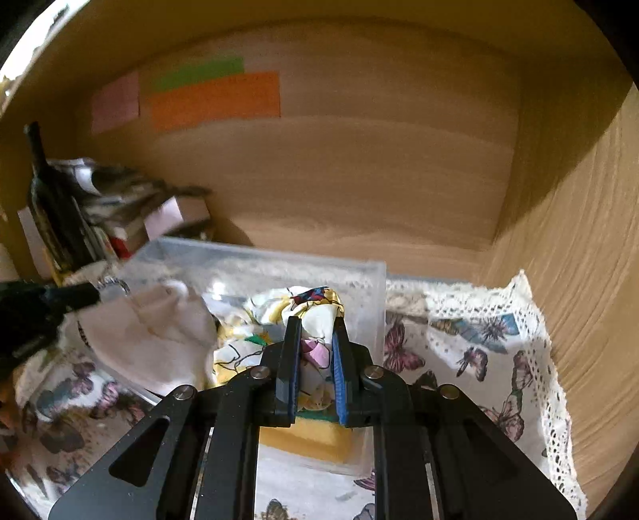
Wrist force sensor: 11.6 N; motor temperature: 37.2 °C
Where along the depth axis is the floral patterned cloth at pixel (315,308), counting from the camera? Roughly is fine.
12 cm.
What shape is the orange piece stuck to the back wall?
It is roughly rectangular.
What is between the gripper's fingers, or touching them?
The gripper's fingers are at a bunched-up, colourful patterned fabric item.
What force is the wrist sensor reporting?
11.6 N
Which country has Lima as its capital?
Peru
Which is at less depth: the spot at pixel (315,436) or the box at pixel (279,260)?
Looks like the spot at pixel (315,436).
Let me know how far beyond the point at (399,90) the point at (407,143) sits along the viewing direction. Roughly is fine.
The point at (407,143) is 4 cm farther back.
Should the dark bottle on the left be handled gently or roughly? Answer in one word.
Gently
